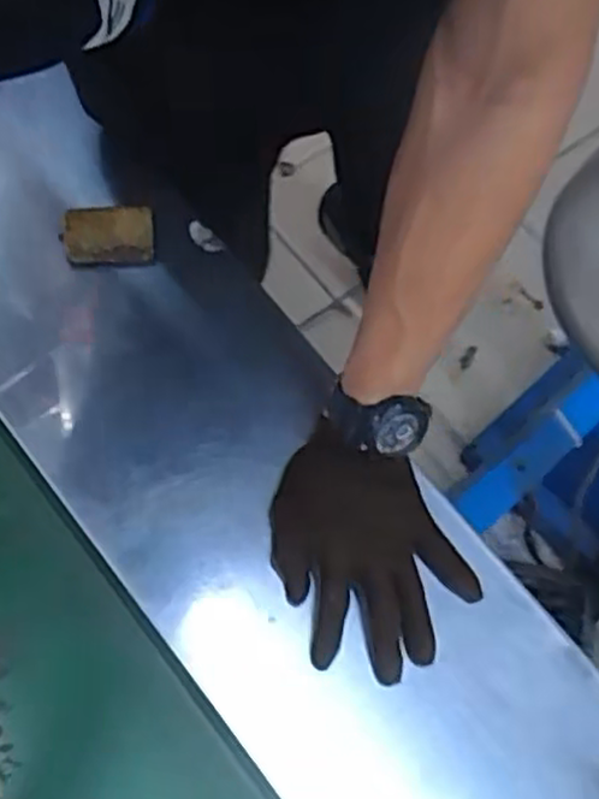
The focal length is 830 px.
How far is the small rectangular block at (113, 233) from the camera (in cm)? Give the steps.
Edges: (61, 237), (154, 236)
Real size ~ 7.5 cm
Apparent size = sqrt((154 - 61)**2 + (237 - 236)**2) = 93 px
Depth = focal length * real size / apparent size = 830 * 7.5 / 93 = 66.9 cm
